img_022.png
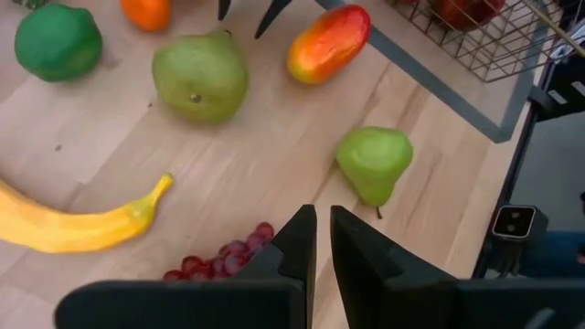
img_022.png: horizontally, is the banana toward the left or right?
left

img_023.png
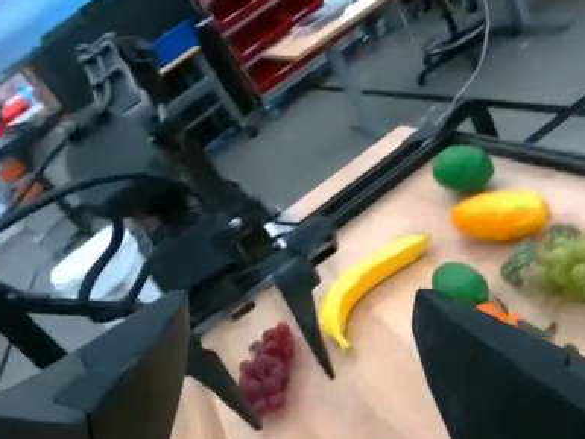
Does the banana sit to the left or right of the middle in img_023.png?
right

